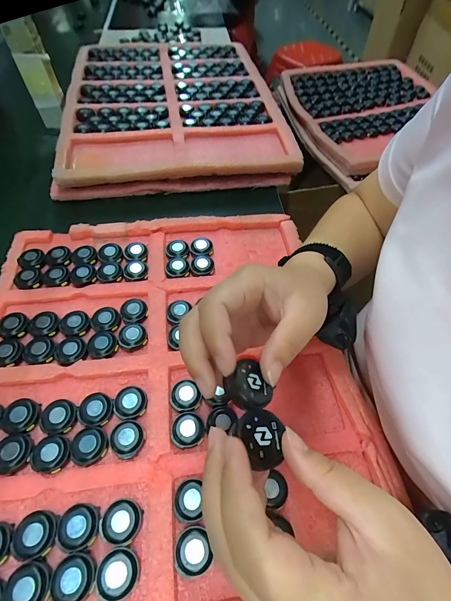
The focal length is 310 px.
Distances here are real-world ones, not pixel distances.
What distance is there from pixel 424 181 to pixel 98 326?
12.85 inches

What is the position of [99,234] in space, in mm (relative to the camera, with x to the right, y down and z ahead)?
(-168, -89, 414)

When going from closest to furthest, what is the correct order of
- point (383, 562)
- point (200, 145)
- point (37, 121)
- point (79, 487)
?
point (383, 562), point (79, 487), point (200, 145), point (37, 121)

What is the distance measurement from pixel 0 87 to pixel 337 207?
632 mm

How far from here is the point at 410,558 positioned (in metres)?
0.129

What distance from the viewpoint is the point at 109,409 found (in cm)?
28.5

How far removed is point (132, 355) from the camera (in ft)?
1.040

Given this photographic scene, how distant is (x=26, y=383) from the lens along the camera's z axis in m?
0.303

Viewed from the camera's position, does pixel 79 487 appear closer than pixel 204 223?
Yes

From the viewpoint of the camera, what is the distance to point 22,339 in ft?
1.074

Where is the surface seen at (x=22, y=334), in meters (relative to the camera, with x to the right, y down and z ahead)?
(-0.214, 0.035, 0.327)

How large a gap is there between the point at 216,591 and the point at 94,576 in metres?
0.088

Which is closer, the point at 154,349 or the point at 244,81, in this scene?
the point at 154,349

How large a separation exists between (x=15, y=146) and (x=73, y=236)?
0.429 meters

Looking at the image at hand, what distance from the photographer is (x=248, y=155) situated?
0.493 m

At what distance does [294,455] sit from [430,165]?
0.761 feet

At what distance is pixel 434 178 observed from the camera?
228 millimetres

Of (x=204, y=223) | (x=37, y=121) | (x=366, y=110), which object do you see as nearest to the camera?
(x=204, y=223)

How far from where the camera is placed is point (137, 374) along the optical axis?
314 millimetres

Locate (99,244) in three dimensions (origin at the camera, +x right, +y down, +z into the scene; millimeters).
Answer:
(-170, -76, 420)

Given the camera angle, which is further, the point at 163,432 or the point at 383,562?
the point at 163,432

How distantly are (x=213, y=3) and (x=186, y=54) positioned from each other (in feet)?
3.384

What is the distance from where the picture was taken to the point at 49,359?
12.33 inches
